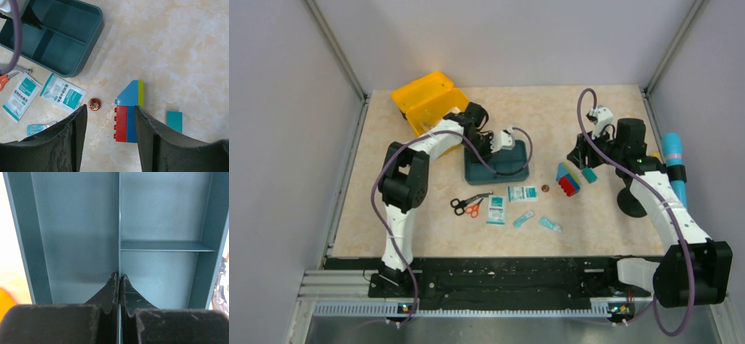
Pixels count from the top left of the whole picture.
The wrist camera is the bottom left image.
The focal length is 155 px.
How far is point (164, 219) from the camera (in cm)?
14.1
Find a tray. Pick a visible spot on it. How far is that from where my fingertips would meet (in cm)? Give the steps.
Where the fingertips would meet: pixel (119, 278), depth ≈ 14.9 cm
Tray: pixel (73, 225), depth ≈ 14.8 cm
Forward = object depth - fingertip depth = 14.8 - 14.9 = -0.1 cm
Right of the fingertips ≈ -4.4 cm
Down from the fingertips ≈ -5.0 cm
Distance = sqrt(forward^2 + right^2 + down^2) = sqrt((-0.1)^2 + (-4.4)^2 + (-5.0)^2) = 6.7 cm
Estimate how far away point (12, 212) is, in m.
0.123
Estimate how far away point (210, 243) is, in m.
0.132
